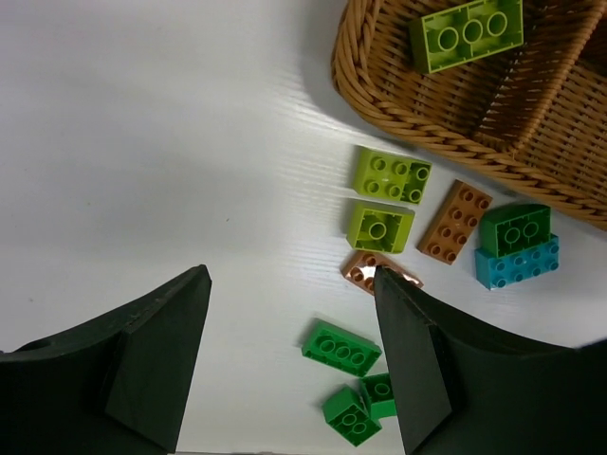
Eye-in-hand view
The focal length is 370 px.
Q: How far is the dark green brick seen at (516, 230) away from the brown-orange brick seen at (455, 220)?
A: 5.2 cm or so.
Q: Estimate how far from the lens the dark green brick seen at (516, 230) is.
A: It's about 29.2 cm away.
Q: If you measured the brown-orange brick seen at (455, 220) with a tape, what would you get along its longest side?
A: It measures roughly 6.2 cm.
